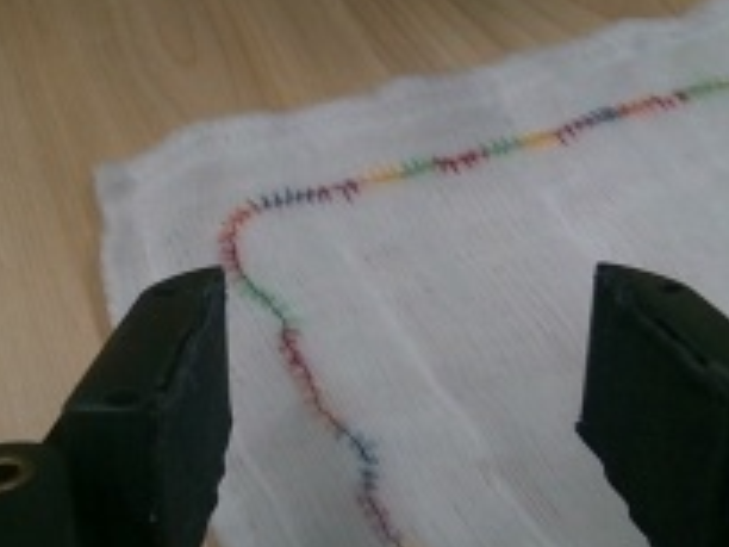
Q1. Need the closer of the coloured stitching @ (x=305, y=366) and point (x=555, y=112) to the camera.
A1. Closer: the coloured stitching @ (x=305, y=366)

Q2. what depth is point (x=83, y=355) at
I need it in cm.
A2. Estimated at 15.9 centimetres.

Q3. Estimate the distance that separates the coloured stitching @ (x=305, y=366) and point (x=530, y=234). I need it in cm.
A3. That's roughly 6.2 centimetres.

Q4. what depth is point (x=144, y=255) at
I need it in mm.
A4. That's 172 millimetres.

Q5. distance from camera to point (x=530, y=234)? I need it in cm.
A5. Around 18.2 centimetres.

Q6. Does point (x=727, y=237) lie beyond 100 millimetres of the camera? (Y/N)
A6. Y

